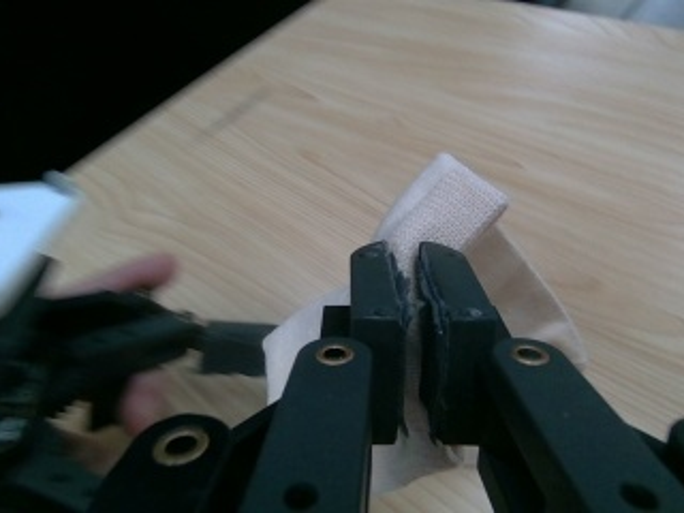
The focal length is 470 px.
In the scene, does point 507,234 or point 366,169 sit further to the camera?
point 366,169

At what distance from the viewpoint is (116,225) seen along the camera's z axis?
340mm

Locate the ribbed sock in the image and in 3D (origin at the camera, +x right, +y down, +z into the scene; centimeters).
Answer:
[449,204], at (2.4, -1.2, 10.2)

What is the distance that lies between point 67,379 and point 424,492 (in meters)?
0.14

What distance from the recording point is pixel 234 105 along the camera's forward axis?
1.331ft

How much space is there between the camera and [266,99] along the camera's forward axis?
15.78 inches

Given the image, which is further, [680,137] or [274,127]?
[274,127]

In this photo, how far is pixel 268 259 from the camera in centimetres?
28.5

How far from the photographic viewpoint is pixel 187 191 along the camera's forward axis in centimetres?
34.5

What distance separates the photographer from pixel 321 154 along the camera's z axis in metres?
0.34

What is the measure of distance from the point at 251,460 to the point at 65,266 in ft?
1.04

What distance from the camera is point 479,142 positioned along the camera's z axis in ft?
1.00

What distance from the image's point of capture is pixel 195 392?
24.0 centimetres

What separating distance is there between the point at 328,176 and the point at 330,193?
17 mm

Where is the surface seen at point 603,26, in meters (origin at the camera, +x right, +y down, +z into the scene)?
(0.209, -0.183, 0.357)

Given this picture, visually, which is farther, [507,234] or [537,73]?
[537,73]

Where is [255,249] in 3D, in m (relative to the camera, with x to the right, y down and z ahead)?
(-0.053, -0.005, 0.293)

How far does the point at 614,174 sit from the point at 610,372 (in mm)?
127
